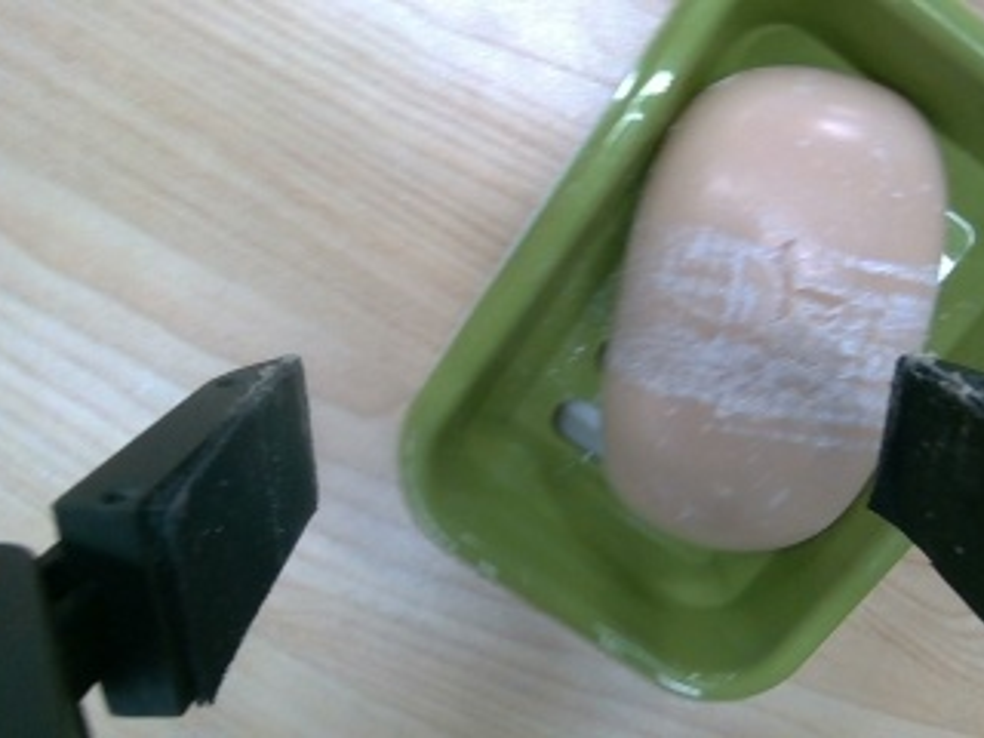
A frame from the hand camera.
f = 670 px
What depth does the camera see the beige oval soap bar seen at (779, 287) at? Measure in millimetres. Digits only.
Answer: 109
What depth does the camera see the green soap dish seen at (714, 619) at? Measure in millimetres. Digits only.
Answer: 138
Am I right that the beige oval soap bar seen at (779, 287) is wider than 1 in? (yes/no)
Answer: Yes.
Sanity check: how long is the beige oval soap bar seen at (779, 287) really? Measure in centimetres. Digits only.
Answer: 8.5
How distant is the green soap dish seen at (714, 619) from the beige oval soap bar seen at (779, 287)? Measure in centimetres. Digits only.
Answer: 7.1
